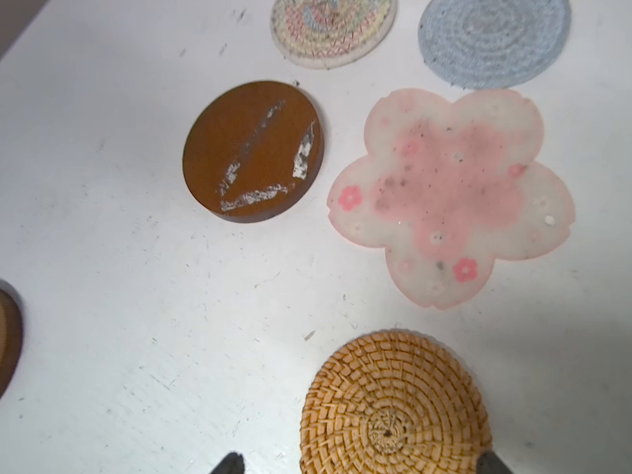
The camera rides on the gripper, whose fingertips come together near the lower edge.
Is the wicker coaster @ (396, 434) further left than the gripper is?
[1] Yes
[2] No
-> [2]
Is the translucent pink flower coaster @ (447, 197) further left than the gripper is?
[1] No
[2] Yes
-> [1]
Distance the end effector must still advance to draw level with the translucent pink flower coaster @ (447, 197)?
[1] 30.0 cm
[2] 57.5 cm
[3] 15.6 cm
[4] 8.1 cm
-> [3]
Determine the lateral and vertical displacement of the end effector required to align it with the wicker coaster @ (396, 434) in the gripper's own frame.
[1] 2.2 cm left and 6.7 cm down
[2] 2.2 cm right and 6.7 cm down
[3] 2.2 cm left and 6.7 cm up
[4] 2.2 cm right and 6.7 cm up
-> [2]
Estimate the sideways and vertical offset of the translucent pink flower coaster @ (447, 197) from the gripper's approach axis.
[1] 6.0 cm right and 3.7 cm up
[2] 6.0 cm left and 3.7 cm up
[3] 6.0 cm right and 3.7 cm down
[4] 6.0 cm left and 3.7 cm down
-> [1]
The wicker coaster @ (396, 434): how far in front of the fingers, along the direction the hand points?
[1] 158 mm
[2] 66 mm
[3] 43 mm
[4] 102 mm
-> [2]
